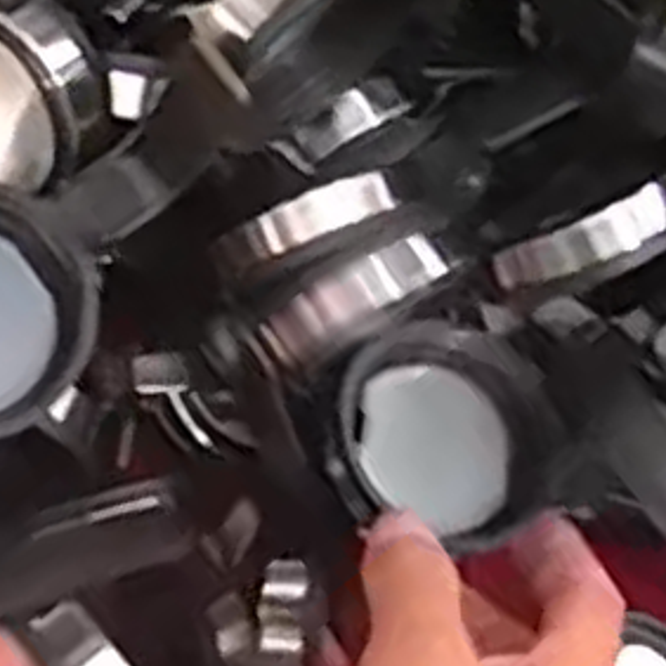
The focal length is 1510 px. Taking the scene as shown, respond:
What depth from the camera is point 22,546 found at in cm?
50.7

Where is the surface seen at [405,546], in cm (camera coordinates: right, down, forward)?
(1.9, 5.7, 41.0)

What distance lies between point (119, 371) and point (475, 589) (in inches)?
5.51

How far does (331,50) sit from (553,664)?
0.18 meters

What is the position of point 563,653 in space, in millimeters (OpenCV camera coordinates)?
(61, 85, 407)

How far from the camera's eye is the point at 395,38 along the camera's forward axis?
428 mm

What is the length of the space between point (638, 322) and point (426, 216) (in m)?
0.10

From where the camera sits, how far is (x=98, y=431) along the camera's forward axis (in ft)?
1.57

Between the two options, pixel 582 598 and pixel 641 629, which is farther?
pixel 641 629

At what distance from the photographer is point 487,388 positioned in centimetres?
46.7

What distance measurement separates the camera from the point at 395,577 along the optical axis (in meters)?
0.40

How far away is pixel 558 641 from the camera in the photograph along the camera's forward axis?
411mm

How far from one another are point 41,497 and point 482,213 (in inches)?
6.94

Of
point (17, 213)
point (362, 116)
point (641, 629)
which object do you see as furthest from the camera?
point (641, 629)

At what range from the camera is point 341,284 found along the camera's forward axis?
42.3 centimetres

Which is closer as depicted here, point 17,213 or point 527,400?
point 17,213

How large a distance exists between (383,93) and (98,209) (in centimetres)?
10.3

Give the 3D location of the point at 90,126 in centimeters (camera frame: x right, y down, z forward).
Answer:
(-6.9, -5.9, 42.9)

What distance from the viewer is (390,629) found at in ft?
1.27

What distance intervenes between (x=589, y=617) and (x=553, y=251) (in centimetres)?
10.5

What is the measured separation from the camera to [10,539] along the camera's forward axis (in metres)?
0.51

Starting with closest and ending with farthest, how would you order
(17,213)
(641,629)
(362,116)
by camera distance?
1. (17,213)
2. (362,116)
3. (641,629)
